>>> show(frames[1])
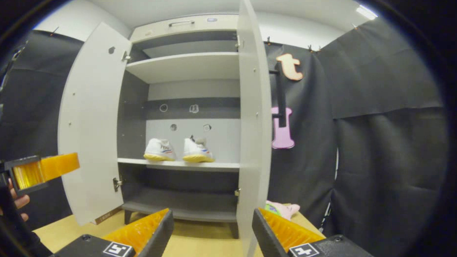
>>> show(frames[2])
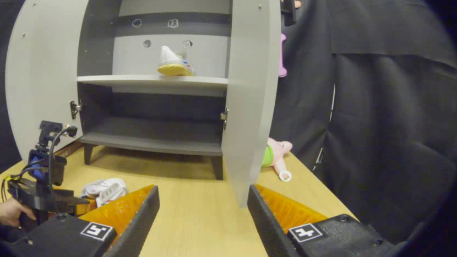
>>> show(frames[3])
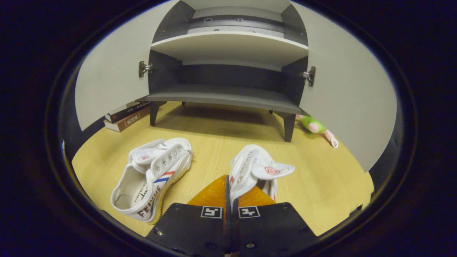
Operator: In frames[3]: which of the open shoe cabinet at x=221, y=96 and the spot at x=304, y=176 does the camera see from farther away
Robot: The open shoe cabinet at x=221, y=96 sits farther back.
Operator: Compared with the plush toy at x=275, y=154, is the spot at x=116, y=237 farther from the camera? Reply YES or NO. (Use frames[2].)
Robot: NO
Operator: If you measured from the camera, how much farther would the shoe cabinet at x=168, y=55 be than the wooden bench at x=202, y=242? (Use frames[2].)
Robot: My estimate is 80 millimeters.
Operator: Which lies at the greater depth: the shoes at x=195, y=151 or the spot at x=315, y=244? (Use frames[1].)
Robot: I'd go with the shoes at x=195, y=151.
